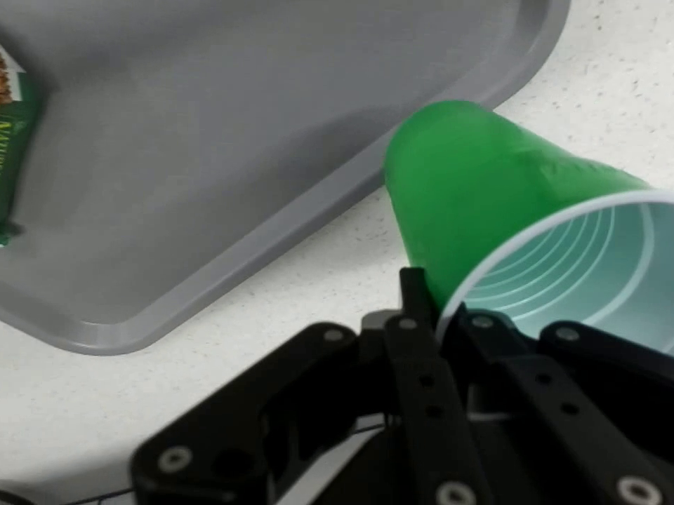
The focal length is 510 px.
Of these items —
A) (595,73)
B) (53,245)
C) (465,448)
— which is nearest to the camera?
(465,448)

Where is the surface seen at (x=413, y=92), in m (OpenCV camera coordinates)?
(0.044, -0.092, 0.294)

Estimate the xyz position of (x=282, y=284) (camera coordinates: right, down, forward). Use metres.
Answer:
(-0.041, 0.024, 0.387)

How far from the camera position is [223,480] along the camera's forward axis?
0.261ft

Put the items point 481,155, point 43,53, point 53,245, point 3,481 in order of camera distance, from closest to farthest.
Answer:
point 481,155
point 43,53
point 53,245
point 3,481

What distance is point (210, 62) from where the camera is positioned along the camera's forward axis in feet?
0.891

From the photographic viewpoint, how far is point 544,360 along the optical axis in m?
0.104

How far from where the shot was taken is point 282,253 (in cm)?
34.5

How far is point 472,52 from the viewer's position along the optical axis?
11.11 inches

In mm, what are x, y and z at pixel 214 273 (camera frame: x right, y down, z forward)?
(-86, 15, 359)

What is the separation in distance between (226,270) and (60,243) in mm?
111

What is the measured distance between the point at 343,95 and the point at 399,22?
0.048 meters

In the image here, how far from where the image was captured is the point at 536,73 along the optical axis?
279 mm

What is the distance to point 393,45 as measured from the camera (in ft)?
0.904

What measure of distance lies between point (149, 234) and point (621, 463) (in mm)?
316

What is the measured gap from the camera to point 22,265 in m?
0.347

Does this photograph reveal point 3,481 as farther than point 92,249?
Yes

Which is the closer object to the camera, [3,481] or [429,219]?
[429,219]

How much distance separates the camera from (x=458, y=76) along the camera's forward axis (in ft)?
0.953

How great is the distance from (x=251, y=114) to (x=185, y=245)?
0.356 feet

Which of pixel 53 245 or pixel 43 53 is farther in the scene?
pixel 53 245

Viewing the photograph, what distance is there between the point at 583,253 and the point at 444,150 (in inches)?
2.78

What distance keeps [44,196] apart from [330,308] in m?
0.215
